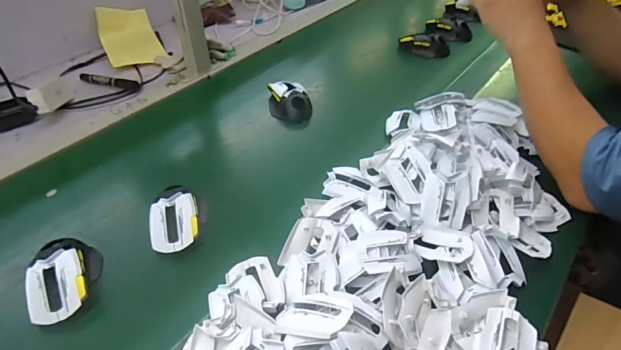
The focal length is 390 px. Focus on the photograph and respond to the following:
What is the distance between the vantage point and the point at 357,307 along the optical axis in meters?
0.430

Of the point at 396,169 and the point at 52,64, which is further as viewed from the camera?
the point at 52,64

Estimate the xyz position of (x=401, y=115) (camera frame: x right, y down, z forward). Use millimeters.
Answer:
(160, -104, 695)

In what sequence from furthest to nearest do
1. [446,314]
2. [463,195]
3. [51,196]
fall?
[51,196] → [463,195] → [446,314]

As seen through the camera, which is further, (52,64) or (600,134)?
(52,64)

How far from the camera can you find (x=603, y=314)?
0.521m

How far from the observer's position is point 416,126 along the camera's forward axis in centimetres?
66.3

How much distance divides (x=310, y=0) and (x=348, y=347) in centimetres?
93.5

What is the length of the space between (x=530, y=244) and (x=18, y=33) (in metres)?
0.929

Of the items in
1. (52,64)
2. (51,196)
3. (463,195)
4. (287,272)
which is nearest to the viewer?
(287,272)

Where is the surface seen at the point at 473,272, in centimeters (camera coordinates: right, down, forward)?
(18.8, 11.4, 45.8)

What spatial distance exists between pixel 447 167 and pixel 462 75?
406 millimetres

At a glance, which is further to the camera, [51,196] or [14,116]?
[14,116]

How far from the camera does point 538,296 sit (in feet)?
1.538

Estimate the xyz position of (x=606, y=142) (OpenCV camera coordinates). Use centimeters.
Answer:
(36.7, -4.0, 48.9)

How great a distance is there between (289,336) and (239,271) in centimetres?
11.7

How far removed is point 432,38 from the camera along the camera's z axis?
0.862m

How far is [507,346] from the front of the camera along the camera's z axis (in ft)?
1.343

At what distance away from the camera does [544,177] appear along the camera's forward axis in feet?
1.920

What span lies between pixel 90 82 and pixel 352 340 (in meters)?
0.704

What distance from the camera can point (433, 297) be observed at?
1.433ft

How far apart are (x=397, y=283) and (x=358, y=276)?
46mm

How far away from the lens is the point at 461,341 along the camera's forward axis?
41.1 centimetres
